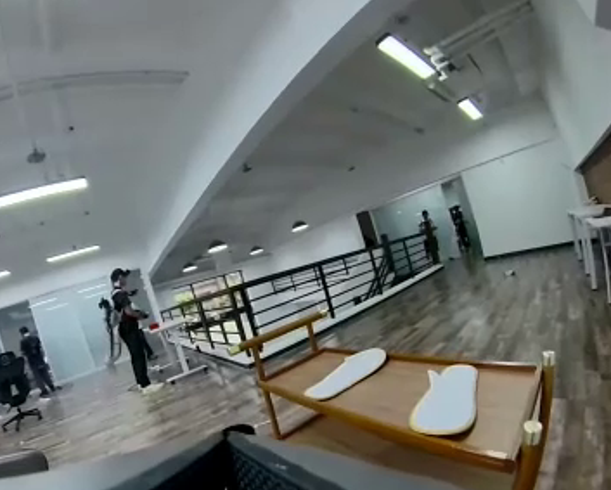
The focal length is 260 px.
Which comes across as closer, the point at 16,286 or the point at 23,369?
the point at 23,369

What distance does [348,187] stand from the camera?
24.522ft

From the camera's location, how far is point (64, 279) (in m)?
4.177

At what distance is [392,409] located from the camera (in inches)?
17.08

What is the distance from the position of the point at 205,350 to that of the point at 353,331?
242.5 cm

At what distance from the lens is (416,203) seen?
6.501 m

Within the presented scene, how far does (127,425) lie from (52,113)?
11.731 feet

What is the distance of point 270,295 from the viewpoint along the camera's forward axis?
12.660 ft

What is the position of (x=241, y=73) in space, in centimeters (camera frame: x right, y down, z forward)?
(-43.8, -142.8, 201.9)

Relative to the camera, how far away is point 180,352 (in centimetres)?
284.2

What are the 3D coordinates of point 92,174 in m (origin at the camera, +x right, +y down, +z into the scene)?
(-3.351, -1.382, 3.434)

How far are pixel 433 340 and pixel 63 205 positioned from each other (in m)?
6.212

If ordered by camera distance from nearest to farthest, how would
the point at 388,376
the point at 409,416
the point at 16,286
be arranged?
1. the point at 409,416
2. the point at 388,376
3. the point at 16,286

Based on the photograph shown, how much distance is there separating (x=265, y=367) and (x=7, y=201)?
364.0 cm

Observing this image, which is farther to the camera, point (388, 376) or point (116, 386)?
point (116, 386)

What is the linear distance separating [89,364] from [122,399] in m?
2.984

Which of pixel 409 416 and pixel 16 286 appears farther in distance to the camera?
pixel 16 286

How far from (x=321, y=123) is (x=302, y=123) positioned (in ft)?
1.255

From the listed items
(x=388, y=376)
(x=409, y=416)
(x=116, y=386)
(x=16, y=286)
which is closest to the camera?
(x=409, y=416)

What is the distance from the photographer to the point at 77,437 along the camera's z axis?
4.617ft

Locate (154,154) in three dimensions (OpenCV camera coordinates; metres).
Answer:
(-2.285, -1.558, 3.741)

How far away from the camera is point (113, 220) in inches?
201.24

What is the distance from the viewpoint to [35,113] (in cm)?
189.2
